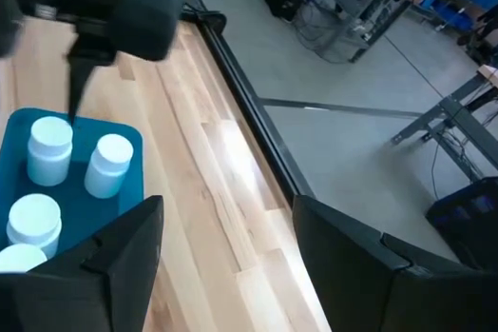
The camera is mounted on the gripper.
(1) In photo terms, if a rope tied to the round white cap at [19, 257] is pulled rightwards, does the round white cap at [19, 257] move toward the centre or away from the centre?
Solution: toward the centre
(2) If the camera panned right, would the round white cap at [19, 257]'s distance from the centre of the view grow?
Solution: yes
